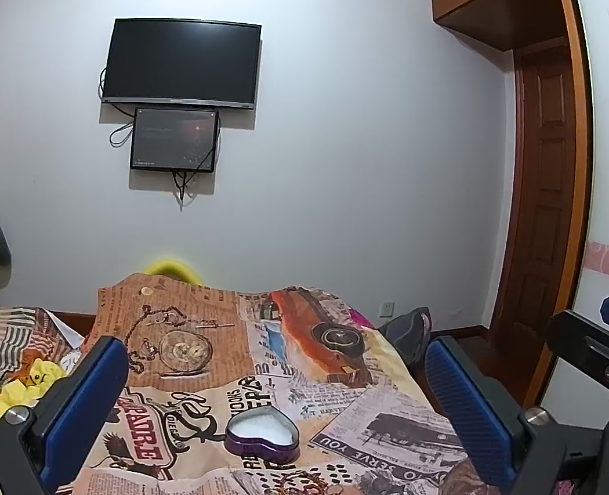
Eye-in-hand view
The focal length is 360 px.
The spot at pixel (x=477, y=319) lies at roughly 2.31 meters from the camera.
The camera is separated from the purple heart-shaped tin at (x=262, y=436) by 0.44 meters.
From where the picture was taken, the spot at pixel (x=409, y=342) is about 1.75 meters away.
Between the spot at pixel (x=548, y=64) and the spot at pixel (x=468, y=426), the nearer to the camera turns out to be the spot at pixel (x=468, y=426).
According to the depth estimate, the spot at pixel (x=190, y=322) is 0.87 meters from the camera.
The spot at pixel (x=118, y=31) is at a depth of 1.29 meters.
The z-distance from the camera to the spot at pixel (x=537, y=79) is 1.76 meters.
